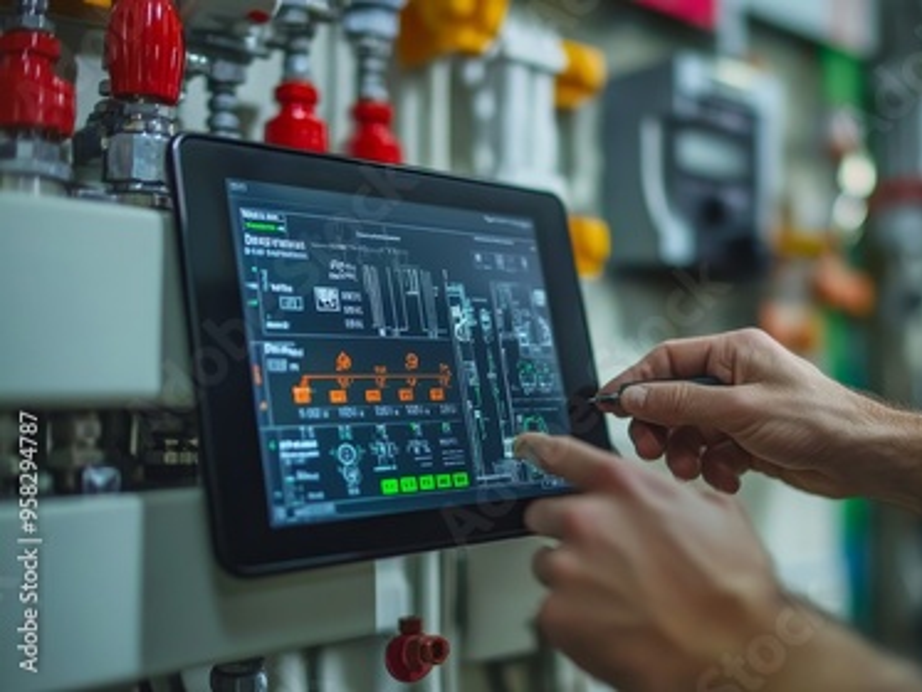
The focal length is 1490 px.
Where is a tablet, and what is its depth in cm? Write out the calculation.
Pixel: (372, 354)
Opposite edges: (203, 137), (505, 537)
Span in pixels = sqrt((505 - 203)^2 + (537 - 137)^2) = 501 px
Physical span: about 24.0 cm
Depth = focal length * physical span / span in pixels = 1490 * 24.0 / 501 = 71.4 cm
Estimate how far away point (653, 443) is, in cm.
83.7
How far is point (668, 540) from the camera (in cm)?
62.6
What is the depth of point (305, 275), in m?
0.701
